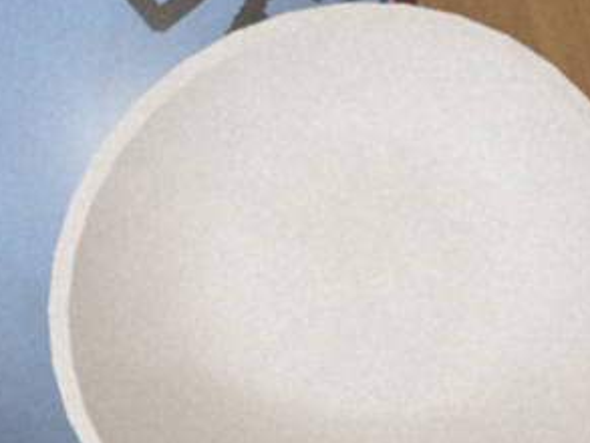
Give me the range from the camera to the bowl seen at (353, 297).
It's 7.0 inches away.
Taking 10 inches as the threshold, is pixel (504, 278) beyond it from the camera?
No.
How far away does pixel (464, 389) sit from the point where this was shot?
Around 7.2 inches.
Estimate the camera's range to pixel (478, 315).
It's roughly 7.2 inches from the lens.
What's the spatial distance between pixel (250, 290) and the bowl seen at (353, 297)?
approx 0.8 inches
